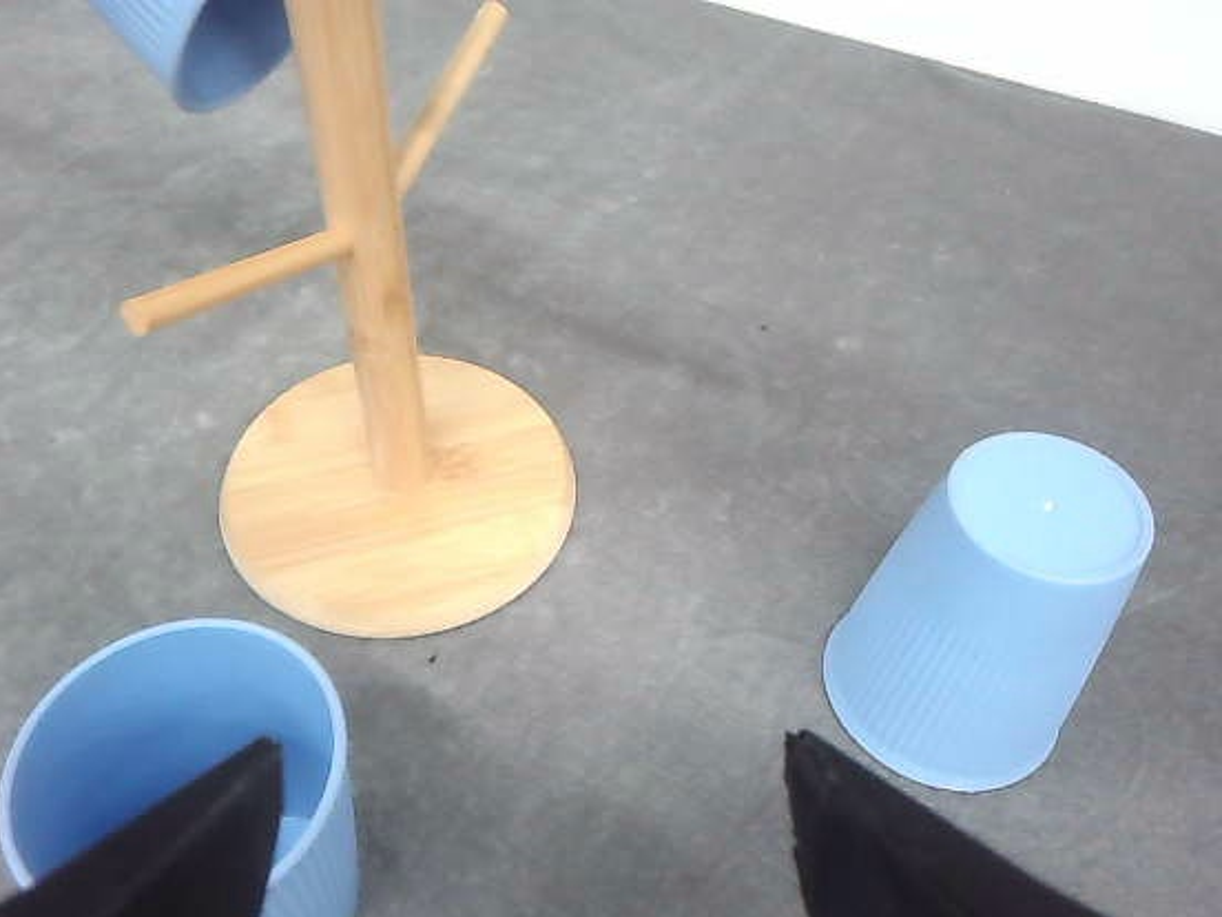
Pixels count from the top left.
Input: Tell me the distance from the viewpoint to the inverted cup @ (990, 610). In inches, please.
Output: About 11.5 inches from the camera.
